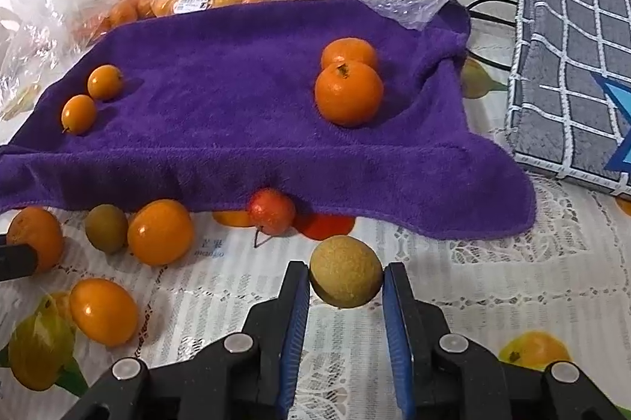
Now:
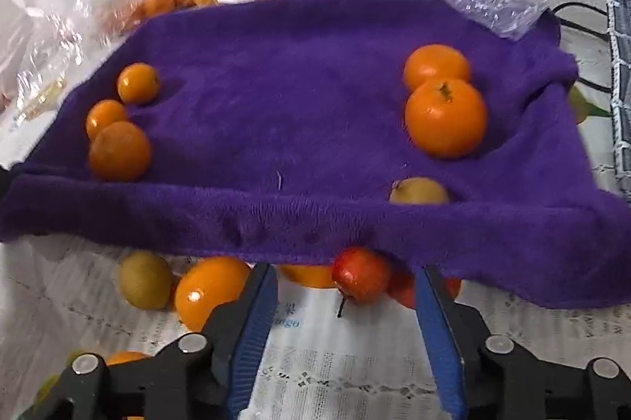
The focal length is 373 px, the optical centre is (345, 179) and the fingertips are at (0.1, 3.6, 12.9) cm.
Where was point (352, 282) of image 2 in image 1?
[261, 214]
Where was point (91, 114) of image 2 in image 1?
[65, 106]
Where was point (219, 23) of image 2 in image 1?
[174, 30]
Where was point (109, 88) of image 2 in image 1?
[80, 85]
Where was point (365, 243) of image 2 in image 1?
[273, 185]
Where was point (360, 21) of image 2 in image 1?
[293, 24]
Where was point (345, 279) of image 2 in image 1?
[256, 212]
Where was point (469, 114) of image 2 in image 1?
[364, 86]
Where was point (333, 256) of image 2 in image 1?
[249, 197]
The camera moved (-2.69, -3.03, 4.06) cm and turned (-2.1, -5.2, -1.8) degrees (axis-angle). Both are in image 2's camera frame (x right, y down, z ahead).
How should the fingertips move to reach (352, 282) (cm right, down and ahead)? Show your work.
Match in image 1: (261, 214)
Lens distortion: small
With the camera's turn undone = (261, 214) rotated by (2.1, 5.2, 1.8) degrees = (295, 198)
Disparity in y = 198 - 282 = -84 px
Pixels from centre = 198 - 179 = 19 px
Depth = (focal length * move down - pixels from centre * move ahead) / disparity = (373 * (-3.03) - 19 * 4.06) / (-84) = (-1130.19 - 77.14) / (-84) = -1207.33 / (-84) = 14.4 cm
Right of the camera = (x - centre x) * depth / focal length = (352 - 345) * 14.4 / 373 = 0.3 cm
Down from the camera = (y - centre y) * depth / focal length = (282 - 179) * 14.4 / 373 = 4.0 cm
Offset = (right, down, depth) - fingertips = (0.3, 4.0, 14.4) - (0.1, 3.6, 12.9) = (0.2, 0.4, 1.5) cm
Would the fingertips close on that exact spot? maybe
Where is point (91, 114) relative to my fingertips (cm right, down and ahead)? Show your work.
Match in image 1: (65, 106)
Lens distortion: too large to triangulate
Depth ~ 21.5 cm
Right of the camera ~ -17.9 cm
Down from the camera ~ -4.6 cm
Offset = (right, down, depth) - fingertips = (-17.9, -4.6, 21.5) - (0.1, 3.6, 12.9) = (-18.0, -8.2, 8.6) cm
Would the fingertips close on that exact spot? no
